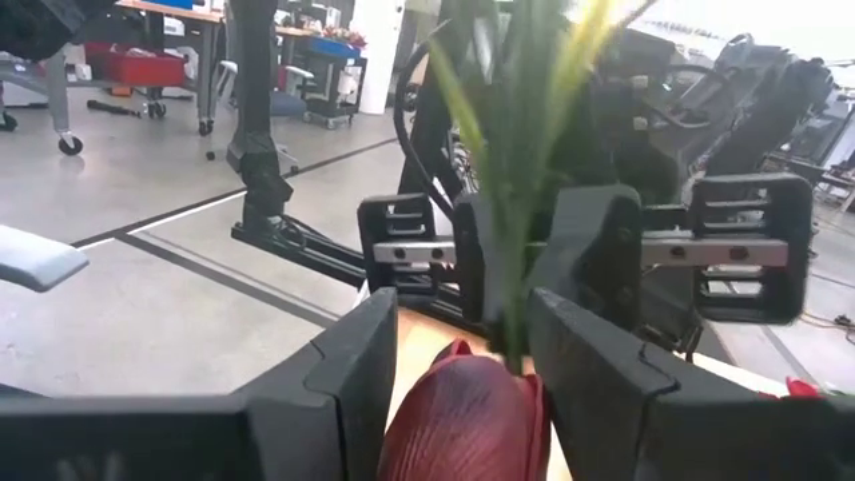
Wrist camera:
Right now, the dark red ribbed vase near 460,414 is 2.8 cm from the gripper tips.
